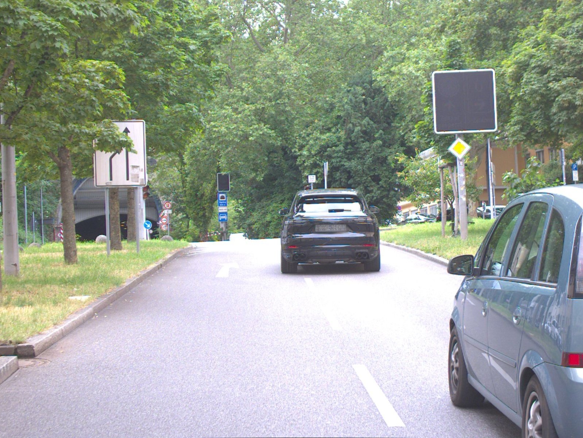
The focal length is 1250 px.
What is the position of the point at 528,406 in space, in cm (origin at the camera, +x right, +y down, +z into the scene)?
(127, 100, 670)

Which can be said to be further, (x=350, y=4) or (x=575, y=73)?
(x=350, y=4)

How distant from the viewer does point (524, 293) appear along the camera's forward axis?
23.3ft

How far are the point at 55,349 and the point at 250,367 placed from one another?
7.34 ft

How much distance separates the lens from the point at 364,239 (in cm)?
2366

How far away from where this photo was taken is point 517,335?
22.7 ft

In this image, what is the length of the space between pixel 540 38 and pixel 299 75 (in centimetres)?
3736

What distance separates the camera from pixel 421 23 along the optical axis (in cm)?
6937

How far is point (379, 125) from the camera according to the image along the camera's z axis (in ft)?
224

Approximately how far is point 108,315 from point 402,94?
51433mm

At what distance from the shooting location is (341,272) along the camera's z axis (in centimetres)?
2541

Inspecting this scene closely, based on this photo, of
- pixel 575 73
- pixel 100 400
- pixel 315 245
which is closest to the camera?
pixel 100 400

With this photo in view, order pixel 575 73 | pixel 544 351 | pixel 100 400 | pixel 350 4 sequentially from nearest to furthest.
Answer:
pixel 544 351 < pixel 100 400 < pixel 575 73 < pixel 350 4

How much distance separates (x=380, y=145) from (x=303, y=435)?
199ft

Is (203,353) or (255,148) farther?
(255,148)

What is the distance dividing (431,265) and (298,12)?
154 ft

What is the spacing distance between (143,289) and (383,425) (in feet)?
42.4

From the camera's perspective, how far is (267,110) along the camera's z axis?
71703 mm

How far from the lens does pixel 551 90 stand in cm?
3031

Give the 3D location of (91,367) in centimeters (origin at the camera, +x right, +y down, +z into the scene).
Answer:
(-181, 133, 1132)

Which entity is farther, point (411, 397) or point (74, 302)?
point (74, 302)

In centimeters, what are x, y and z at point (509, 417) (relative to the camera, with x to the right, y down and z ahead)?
(127, 114, 724)

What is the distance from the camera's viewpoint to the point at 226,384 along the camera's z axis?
10.4 m
